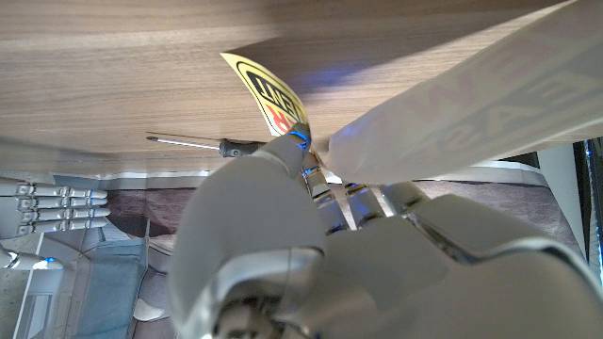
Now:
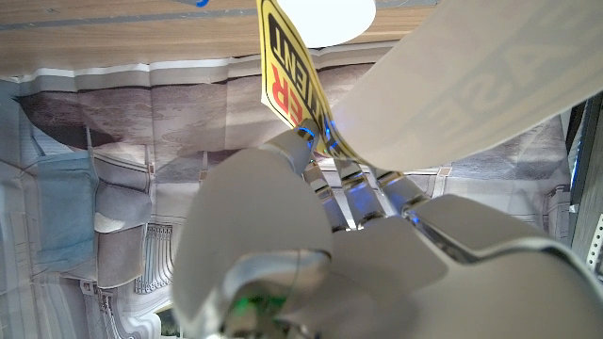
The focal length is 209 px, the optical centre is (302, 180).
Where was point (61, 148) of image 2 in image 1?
[121, 235]
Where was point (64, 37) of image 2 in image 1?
[159, 162]
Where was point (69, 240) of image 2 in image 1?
[104, 326]
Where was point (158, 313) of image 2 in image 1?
out of view
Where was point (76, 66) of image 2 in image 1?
[150, 170]
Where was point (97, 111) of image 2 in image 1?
[160, 207]
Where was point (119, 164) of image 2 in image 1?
[170, 254]
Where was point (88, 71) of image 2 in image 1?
[159, 174]
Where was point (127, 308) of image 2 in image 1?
out of view
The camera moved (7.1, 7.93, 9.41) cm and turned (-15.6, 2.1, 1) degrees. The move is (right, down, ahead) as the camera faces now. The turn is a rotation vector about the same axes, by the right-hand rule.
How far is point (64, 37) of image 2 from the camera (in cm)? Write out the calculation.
Match in image 1: (159, 162)
Lens distortion: small, but non-square pixels can throw off triangulation
Estimated depth ~ 41.4 cm
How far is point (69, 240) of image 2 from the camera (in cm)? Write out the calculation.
Match in image 1: (104, 326)
Lens distortion: small, but non-square pixels can throw off triangulation
Estimated depth ~ 66.5 cm
